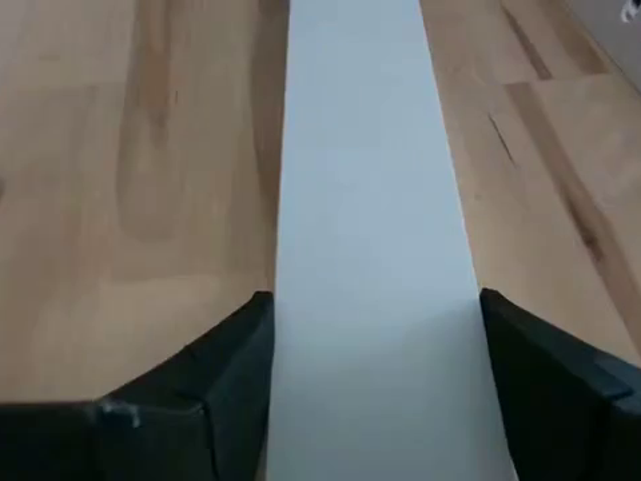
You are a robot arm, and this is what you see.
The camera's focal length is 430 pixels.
from the fingertips, is the flat white strip at x=370, y=267 under 4 centimeters away
[A] Yes
[B] No
=> A
